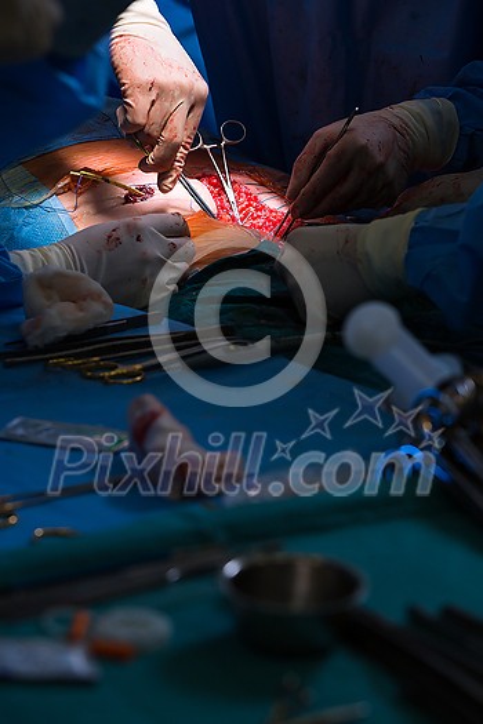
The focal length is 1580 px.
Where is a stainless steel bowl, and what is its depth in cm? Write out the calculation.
Position in the image: (290, 599)
Endpoints: (225, 595), (362, 600)
Apparent span = √((362 - 225)² + (600 - 595)²) = 137 px
Physical span ≈ 7.5 cm
Depth = focal length × physical span / apparent span = 1580 × 7.5 / 137 = 86.5 cm
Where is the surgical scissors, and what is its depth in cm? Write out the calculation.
Position in the image: (141, 367)
Endpoints: (48, 366), (246, 342)
Apparent span = √((246 - 48)² + (366 - 342)²) = 199 px
Physical span ≈ 15.9 cm
Depth = focal length × physical span / apparent span = 1580 × 15.9 / 199 = 126.2 cm
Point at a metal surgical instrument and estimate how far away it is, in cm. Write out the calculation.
Position in the image: (315, 171)
Endpoints: (272, 239), (356, 106)
Apparent span = √((356 - 272)² + (239 - 106)²) = 157 px
Physical span ≈ 16.5 cm
Depth = focal length × physical span / apparent span = 1580 × 16.5 / 157 = 166.1 cm
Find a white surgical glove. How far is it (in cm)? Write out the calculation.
Position in the image: (120, 255)
Endpoints: (13, 261), (193, 251)
Apparent span = √((193 - 13)² + (261 - 251)²) = 180 px
Physical span ≈ 17.1 cm
Depth = focal length × physical span / apparent span = 1580 × 17.1 / 180 = 150.1 cm
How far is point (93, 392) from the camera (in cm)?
122.8
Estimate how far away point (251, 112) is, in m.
2.132
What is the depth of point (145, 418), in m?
1.069
